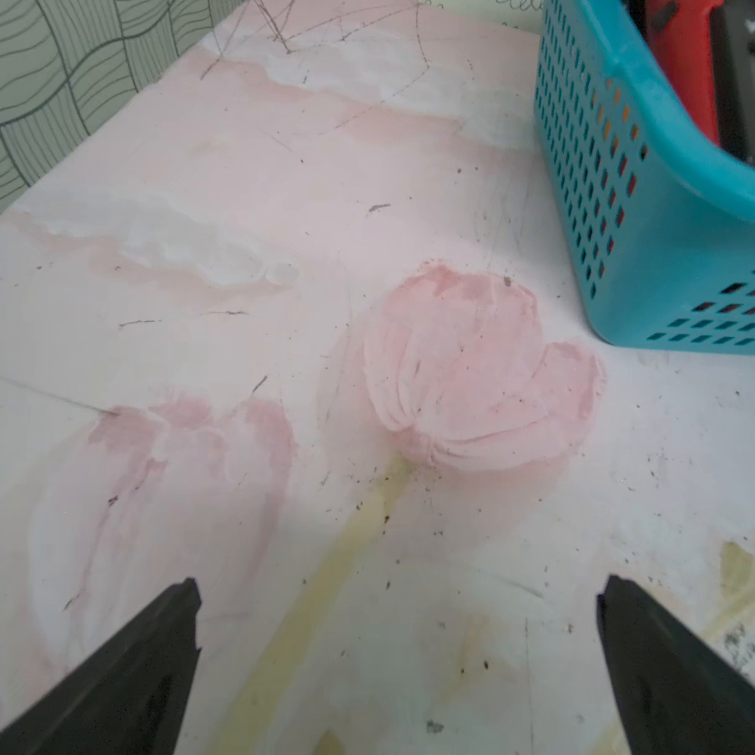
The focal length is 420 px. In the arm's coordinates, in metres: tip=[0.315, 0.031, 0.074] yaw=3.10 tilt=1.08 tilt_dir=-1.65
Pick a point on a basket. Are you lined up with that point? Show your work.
Basket: pixel (674, 255)
Where the gripper would land if lowered straight down: (388, 632)
Gap right in the picture ≈ 0.090 m
Gap up in the picture ≈ 0.097 m
Picture right, in the arm's axes = (cos(yaw), sin(yaw)) = (cos(3.10), sin(3.10)) = (-0.999, 0.042)
Picture up, in the arm's axes = (-sin(yaw), cos(yaw)) = (-0.042, -0.999)
Move = gap right · picture right + gap up · picture up = 0.090 · (-0.999, 0.042) + 0.097 · (-0.042, -0.999) = (-0.094, -0.093) m
New position = tip + move = (0.315, 0.031) + (-0.094, -0.093) = (0.221, -0.062) m
Distance to move = √((-0.094)² + (-0.093)²) = 0.132 m
Lined up (within 0.02 m)? 0.132 ≥ 0.02, so no
